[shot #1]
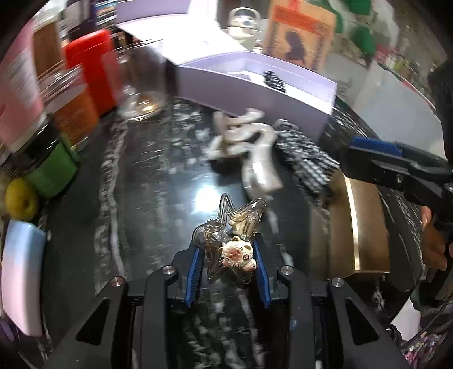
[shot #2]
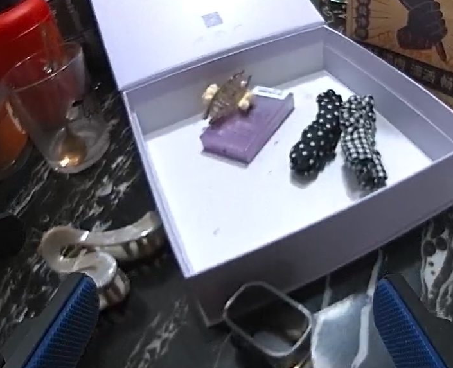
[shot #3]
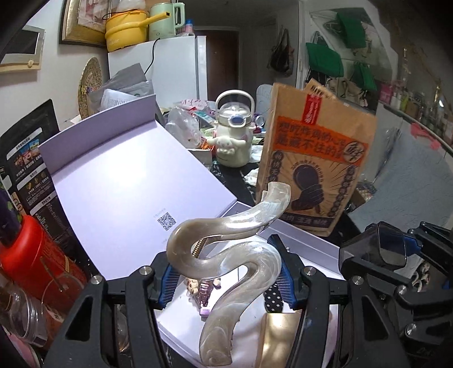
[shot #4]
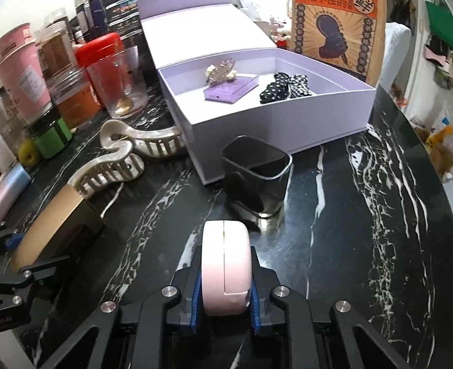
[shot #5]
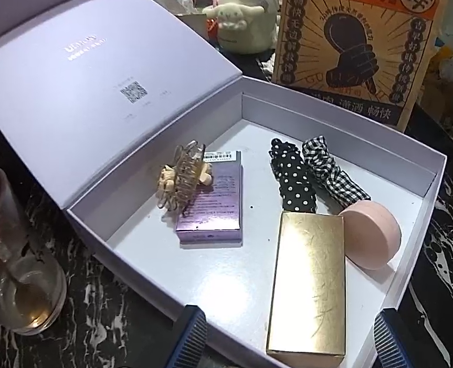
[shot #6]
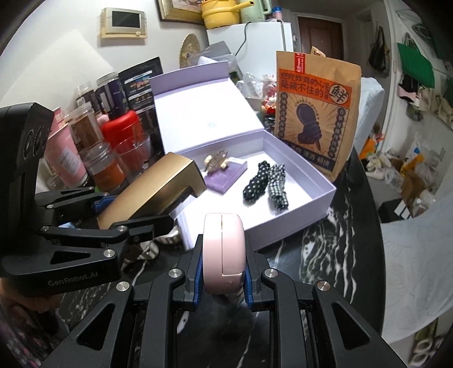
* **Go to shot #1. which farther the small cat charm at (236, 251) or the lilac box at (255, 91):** The lilac box
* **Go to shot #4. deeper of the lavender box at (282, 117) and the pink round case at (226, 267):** The lavender box
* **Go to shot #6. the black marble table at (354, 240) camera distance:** 20.8 cm
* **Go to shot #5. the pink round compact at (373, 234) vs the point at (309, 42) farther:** The point at (309, 42)
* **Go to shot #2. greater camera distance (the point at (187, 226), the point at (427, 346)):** The point at (187, 226)
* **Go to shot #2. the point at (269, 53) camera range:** 38.5 cm
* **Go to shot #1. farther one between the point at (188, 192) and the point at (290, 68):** The point at (290, 68)
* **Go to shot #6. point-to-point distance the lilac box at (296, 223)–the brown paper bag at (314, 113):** 19.5 cm
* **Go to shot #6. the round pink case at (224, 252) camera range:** 7.9 cm
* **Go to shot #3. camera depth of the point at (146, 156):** 25.1 cm
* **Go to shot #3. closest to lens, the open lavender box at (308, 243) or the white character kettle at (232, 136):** The open lavender box
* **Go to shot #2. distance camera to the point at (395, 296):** 9.9 cm
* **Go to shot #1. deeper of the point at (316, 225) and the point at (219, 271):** The point at (316, 225)
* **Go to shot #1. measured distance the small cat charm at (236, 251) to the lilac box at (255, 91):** 17.9 cm
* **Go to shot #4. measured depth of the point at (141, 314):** 6.0 cm
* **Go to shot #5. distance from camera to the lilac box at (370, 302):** 20.4 cm
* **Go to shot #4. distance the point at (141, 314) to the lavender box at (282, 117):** 16.2 cm
